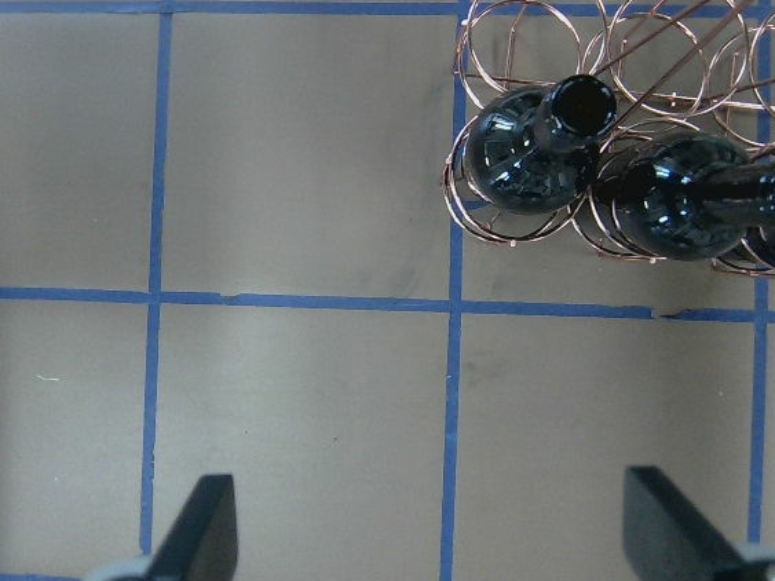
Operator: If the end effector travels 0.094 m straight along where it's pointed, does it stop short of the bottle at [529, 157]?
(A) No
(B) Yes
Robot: B
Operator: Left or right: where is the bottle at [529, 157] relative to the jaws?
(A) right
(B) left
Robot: A
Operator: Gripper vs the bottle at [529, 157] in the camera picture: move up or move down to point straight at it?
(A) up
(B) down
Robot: A
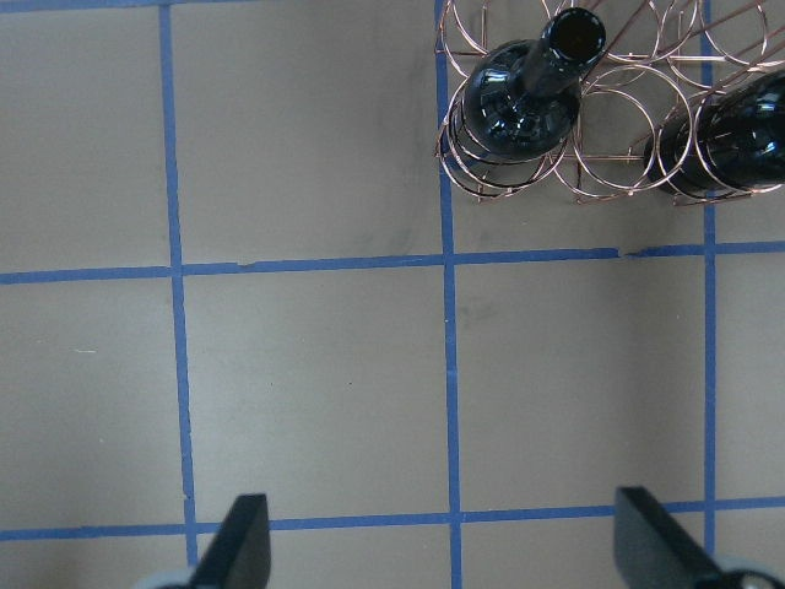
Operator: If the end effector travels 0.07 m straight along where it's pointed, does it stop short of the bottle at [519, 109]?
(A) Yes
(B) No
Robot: A
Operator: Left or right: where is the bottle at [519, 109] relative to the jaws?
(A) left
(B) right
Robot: B
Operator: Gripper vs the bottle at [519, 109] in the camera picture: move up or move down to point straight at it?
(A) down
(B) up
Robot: B
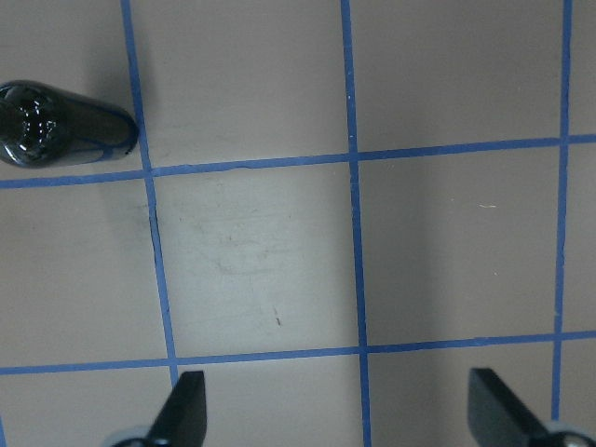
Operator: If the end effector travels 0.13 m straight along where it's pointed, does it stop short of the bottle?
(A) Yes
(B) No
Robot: A
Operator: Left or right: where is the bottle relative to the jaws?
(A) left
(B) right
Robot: A
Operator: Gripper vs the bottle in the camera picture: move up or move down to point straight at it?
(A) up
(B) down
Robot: A
